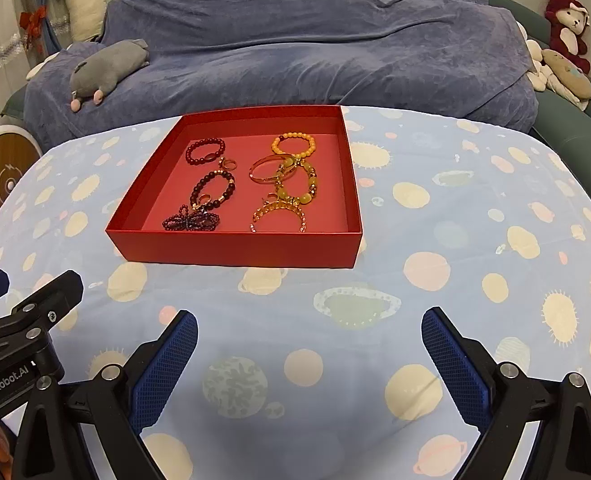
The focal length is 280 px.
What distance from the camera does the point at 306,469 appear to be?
145mm

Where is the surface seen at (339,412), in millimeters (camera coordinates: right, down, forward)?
(30, 124, 172)

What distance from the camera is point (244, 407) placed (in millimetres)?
177

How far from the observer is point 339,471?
5.60 inches

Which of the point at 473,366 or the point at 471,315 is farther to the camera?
the point at 471,315

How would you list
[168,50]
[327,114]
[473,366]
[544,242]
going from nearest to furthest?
[473,366] < [544,242] < [327,114] < [168,50]

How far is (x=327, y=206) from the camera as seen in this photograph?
0.981ft

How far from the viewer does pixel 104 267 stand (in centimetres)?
26.0

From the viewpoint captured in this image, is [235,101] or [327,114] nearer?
[327,114]

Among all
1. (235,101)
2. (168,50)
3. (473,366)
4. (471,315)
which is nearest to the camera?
(473,366)

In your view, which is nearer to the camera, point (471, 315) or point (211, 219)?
point (471, 315)

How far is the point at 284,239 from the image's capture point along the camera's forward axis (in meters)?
0.22

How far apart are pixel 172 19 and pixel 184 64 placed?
37.0 cm

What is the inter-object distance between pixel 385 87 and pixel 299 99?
283 millimetres

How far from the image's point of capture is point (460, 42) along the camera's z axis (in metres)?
0.81

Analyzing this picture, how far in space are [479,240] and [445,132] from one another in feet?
0.81

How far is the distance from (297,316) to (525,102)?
1204 millimetres

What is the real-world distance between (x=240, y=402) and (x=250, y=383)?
0.056 ft

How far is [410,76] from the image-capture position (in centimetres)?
75.8

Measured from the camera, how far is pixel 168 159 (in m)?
0.34

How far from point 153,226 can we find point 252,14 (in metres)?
1.15

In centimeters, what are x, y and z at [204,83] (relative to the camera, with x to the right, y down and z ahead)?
(-30.7, -51.5, 78.5)

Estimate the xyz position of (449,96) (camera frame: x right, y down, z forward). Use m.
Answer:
(0.525, -0.497, 0.762)
